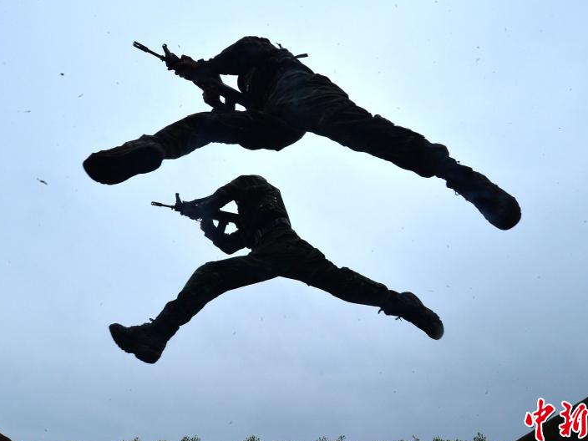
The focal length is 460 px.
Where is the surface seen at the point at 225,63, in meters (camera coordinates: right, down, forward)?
(-0.64, -1.46, 4.25)

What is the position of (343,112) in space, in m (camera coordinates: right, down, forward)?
(0.37, -0.82, 3.50)

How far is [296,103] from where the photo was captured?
3726 millimetres

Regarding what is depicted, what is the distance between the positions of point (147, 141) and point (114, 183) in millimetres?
409

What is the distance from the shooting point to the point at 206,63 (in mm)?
4232

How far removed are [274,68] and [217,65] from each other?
0.53 meters

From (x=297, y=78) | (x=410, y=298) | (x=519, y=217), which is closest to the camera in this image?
(x=519, y=217)

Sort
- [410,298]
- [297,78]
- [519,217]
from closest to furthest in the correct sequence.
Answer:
[519,217] → [297,78] → [410,298]

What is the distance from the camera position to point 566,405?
339 centimetres

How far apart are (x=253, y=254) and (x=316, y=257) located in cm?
64

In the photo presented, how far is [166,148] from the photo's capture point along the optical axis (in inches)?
133

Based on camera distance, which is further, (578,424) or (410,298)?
(410,298)

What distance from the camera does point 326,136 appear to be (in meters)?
3.58

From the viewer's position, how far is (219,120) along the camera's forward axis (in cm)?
401

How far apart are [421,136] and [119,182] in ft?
7.03

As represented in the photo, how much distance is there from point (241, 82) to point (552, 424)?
3851 millimetres

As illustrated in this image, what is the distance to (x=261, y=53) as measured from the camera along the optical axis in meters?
4.28

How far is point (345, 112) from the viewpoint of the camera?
3498 millimetres

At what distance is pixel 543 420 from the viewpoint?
3.53 metres

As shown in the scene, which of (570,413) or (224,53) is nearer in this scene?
(570,413)

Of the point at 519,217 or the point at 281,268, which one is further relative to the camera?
the point at 281,268

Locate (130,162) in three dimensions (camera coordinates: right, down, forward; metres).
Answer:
(-1.06, -0.38, 2.96)

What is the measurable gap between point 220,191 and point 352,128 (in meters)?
1.85
